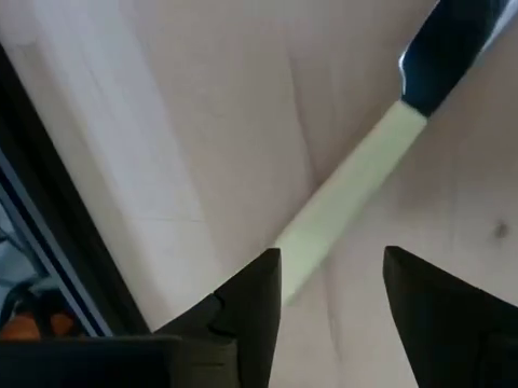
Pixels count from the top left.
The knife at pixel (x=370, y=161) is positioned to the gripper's right.
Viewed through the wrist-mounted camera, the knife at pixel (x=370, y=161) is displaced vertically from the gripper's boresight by 3.0 cm up.
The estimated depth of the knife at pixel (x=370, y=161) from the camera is 10.4 cm.
